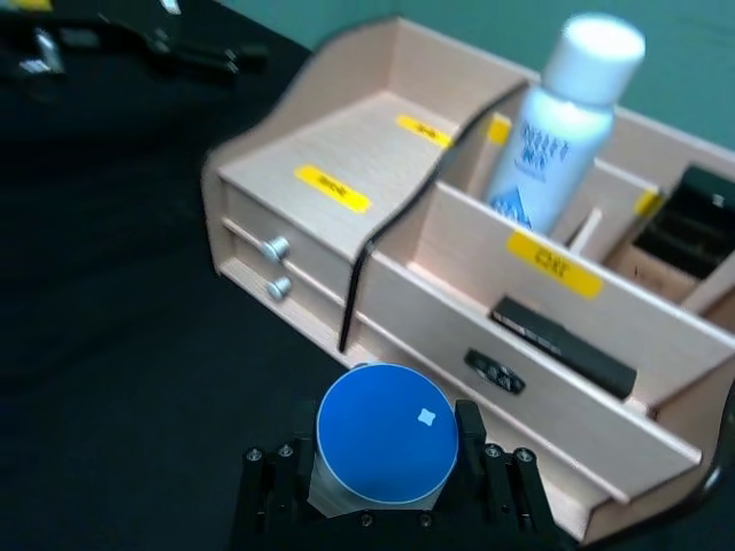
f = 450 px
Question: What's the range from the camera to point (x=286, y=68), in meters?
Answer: 0.560 m

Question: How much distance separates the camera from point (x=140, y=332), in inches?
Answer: 10.8 in

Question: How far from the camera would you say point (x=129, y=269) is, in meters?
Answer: 0.306 m

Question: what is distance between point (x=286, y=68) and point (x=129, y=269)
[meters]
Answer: 0.364 m

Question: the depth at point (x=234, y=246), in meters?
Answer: 0.310 m

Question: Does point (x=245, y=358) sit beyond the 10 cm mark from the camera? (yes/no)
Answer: Yes

